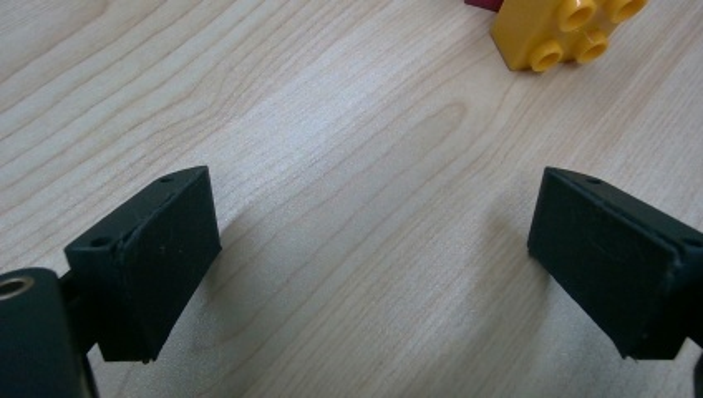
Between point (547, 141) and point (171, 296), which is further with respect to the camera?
point (547, 141)

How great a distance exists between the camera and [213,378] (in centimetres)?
8.5

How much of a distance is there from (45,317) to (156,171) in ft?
0.231

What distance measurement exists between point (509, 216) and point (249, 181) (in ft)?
0.248

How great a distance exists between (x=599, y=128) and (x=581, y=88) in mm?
16

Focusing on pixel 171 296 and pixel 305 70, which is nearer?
pixel 171 296

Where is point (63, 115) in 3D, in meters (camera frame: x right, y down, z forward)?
(-0.091, -0.027, 0.113)

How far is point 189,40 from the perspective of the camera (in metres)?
0.126

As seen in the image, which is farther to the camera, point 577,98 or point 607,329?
point 577,98

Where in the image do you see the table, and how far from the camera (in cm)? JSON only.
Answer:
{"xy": [332, 125], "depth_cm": 11.3}

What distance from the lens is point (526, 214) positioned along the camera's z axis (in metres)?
0.103

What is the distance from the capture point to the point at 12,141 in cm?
10.9

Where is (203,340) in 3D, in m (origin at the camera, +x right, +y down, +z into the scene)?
(-0.037, 0.035, 0.088)

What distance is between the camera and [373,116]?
0.115m

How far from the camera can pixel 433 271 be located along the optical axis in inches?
3.78

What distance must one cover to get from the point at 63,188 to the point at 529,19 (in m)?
0.147

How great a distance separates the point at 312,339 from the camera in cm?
8.9

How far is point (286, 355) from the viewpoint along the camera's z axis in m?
0.087
